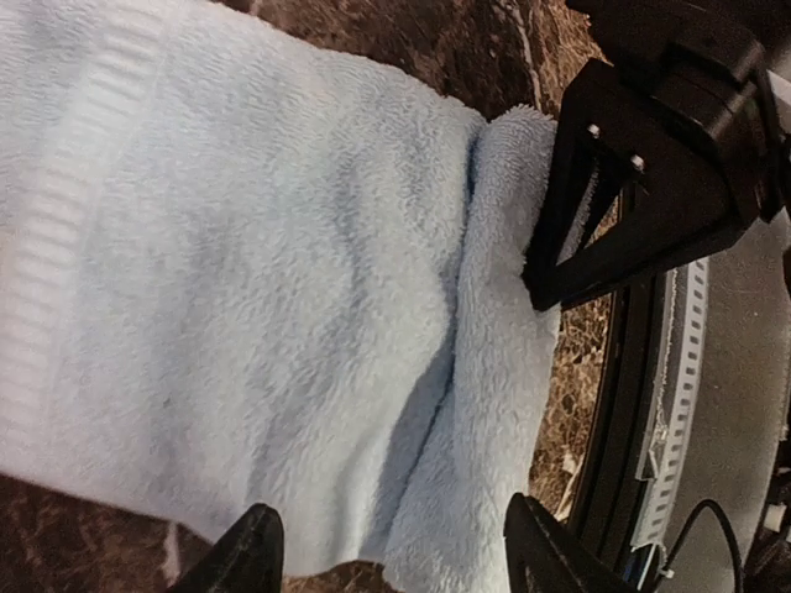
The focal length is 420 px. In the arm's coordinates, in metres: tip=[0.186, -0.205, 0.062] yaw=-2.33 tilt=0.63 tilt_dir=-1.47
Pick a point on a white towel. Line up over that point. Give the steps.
White towel: pixel (265, 303)
Spot straight below the gripper: (344, 475)
Gap right in the image ≈ -0.023 m
Gap up in the image ≈ 0.054 m
Image right, in the arm's axes = (cos(yaw), sin(yaw)) = (cos(-2.33), sin(-2.33)) = (-0.688, -0.725)
Image up, in the arm's axes = (-sin(yaw), cos(yaw)) = (0.725, -0.688)
Move = gap right × image right + gap up × image up = -0.023 × (-0.688, -0.725) + 0.054 × (0.725, -0.688) = (0.055, -0.020) m
New position = tip + move = (0.186, -0.205) + (0.055, -0.020) = (0.241, -0.225) m
Length of the move = √(0.055² + (-0.020)²) = 0.059 m
Lined up already (within 0.02 m)? 0.059 ≥ 0.02, so no
